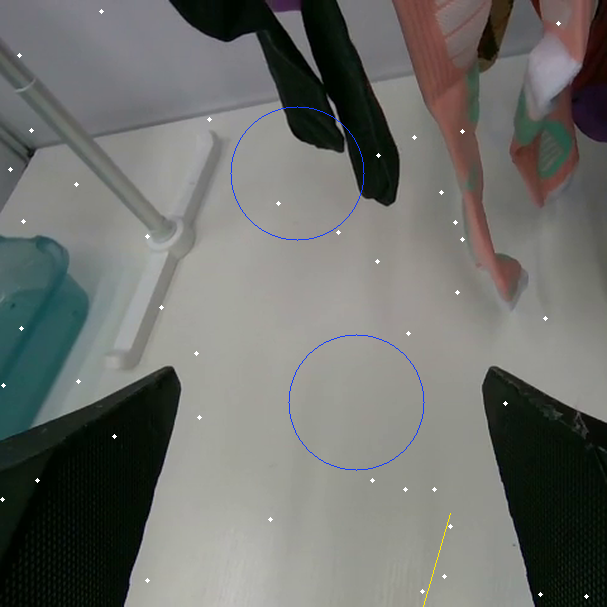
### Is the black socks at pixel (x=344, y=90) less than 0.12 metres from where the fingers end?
No

